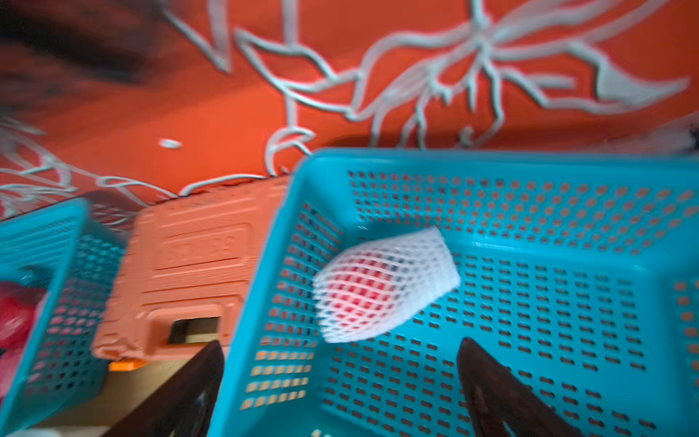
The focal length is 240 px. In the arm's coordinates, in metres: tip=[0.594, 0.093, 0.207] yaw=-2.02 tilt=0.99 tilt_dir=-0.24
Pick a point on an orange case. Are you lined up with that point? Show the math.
Orange case: at (197, 240)
Spot straight below the gripper: (394, 354)
Error right in the image ~ -0.233 m
Error up in the image ~ 0.117 m
Image right, in the arm's axes = (cos(yaw), sin(yaw)) = (cos(-2.02), sin(-2.02)) = (-0.434, -0.901)
Image up, in the arm's axes = (-sin(yaw), cos(yaw)) = (0.901, -0.434)
Move = error right * image right + error up * image up = -0.233 * (-0.434, -0.901) + 0.117 * (0.901, -0.434) = (0.207, 0.159) m
New position = tip + move = (0.594, 0.093) + (0.207, 0.159) = (0.801, 0.252) m
Length of the move = sqrt(0.207**2 + 0.159**2) = 0.261 m
Lined up (within 0.02 m)? 0.261 >= 0.02, so no
